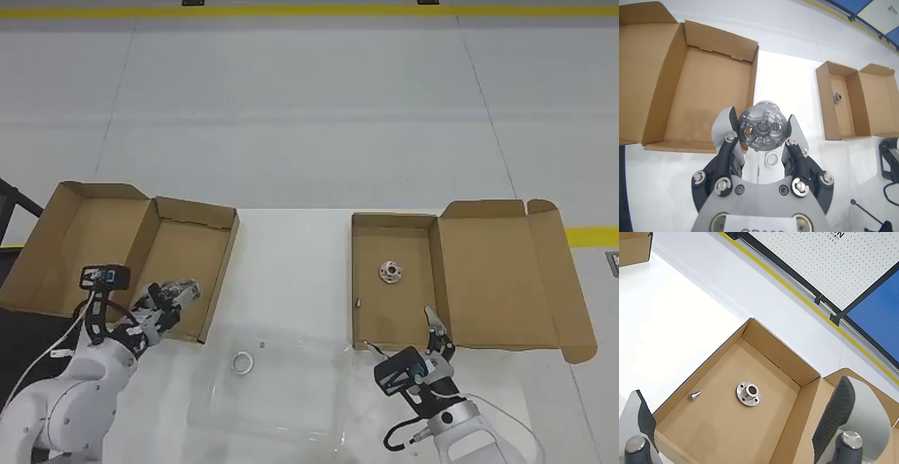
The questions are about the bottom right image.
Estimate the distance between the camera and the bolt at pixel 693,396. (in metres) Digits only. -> 0.32
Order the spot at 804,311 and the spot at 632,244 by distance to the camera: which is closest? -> spot at 632,244
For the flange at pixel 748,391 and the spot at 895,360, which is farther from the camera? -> spot at 895,360
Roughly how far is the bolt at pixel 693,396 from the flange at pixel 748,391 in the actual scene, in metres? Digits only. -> 0.10
